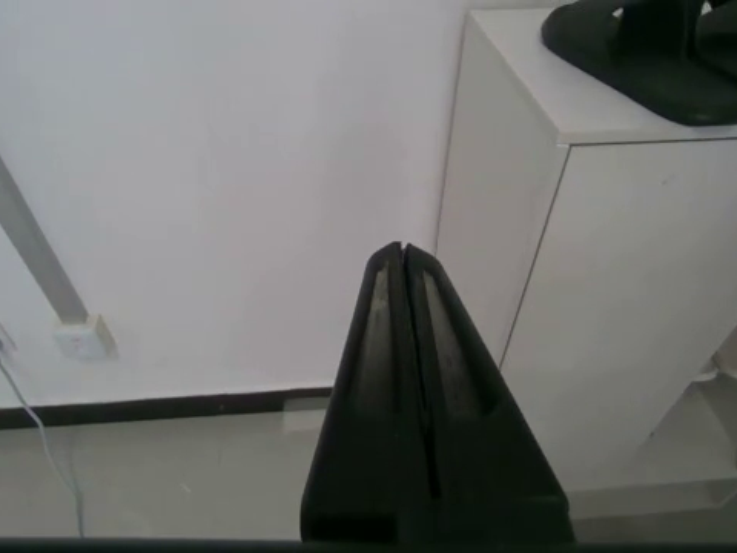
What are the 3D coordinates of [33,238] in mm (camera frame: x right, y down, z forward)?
(-426, -48, 628)

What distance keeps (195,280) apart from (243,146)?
0.738ft

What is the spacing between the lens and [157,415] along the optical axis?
35.84 inches

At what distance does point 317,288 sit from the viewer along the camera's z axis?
0.75m

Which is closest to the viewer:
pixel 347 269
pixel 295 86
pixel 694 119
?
pixel 694 119

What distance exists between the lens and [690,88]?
1.102 feet

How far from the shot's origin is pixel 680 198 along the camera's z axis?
36.0 cm

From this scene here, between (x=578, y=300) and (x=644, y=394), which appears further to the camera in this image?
(x=644, y=394)

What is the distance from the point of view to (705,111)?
1.035 feet

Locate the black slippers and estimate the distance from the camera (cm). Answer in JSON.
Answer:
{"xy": [685, 56], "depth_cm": 37.0}

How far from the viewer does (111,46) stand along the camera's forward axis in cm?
50.3

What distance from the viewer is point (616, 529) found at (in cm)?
84.7

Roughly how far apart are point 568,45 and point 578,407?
0.38 meters

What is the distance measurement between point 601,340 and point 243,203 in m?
0.44

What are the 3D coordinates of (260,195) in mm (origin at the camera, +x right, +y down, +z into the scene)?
(-138, -102, 636)

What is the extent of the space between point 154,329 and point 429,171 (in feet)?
1.58

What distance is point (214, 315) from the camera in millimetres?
766

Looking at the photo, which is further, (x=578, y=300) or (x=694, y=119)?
(x=578, y=300)
